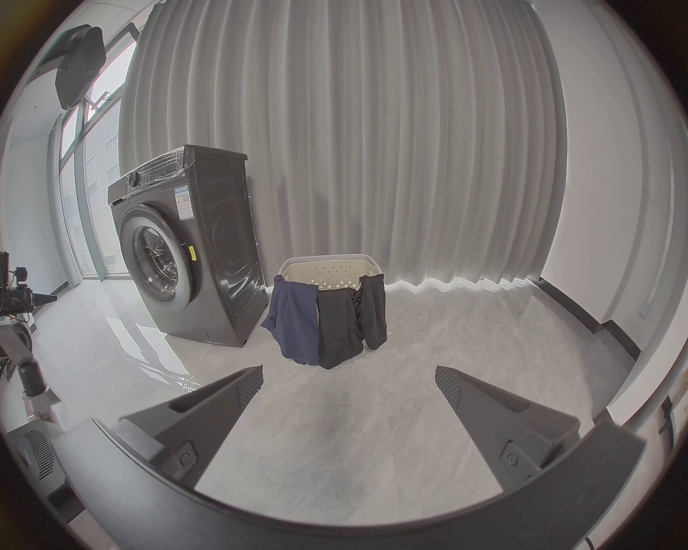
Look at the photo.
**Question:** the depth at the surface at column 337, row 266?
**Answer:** From the viewpoint of this photo, the surface at column 337, row 266 is 0.867 m away.

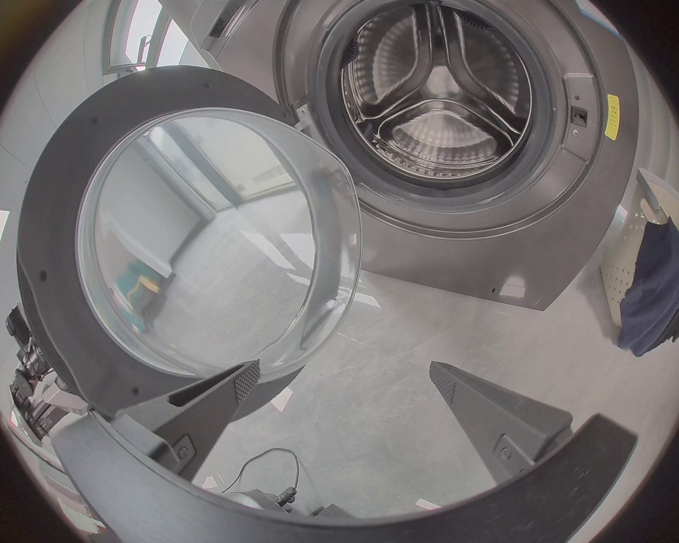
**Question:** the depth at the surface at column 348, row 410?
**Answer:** From the viewpoint of this photo, the surface at column 348, row 410 is 0.432 m away.

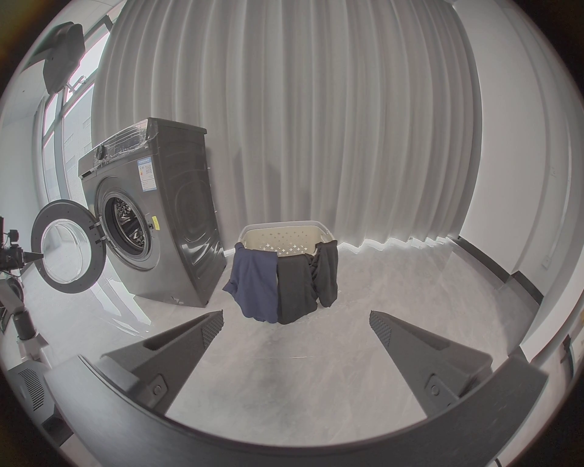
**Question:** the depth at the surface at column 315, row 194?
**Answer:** From the viewpoint of this photo, the surface at column 315, row 194 is 1.000 m away.

